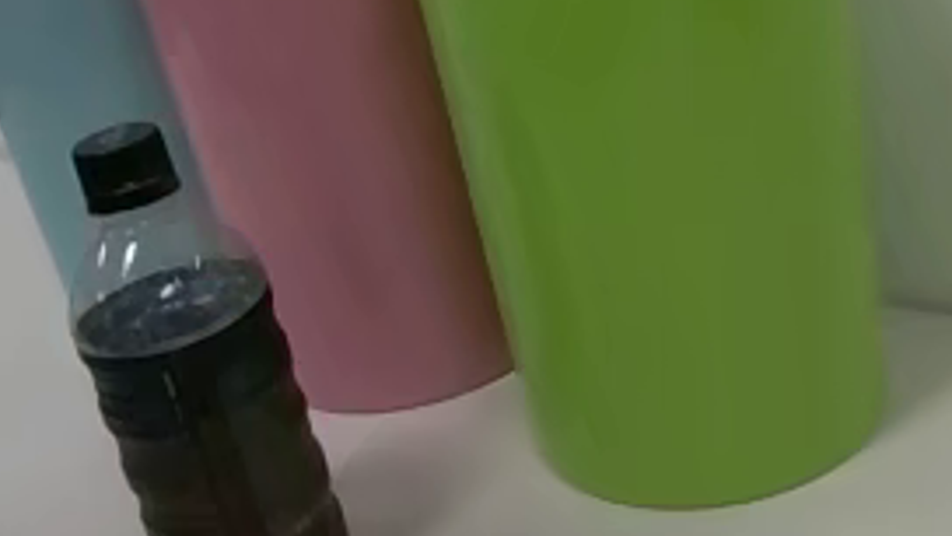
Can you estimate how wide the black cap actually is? About 3 centimetres across.
